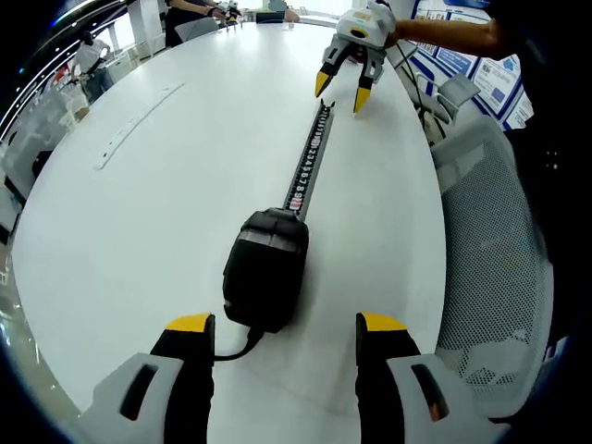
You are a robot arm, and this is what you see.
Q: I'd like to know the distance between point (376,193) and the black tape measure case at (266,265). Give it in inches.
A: around 8 in
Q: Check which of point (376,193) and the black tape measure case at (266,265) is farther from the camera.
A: point (376,193)
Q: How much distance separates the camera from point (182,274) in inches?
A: around 7 in
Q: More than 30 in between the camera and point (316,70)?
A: no
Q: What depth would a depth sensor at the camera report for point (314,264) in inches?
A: around 8 in
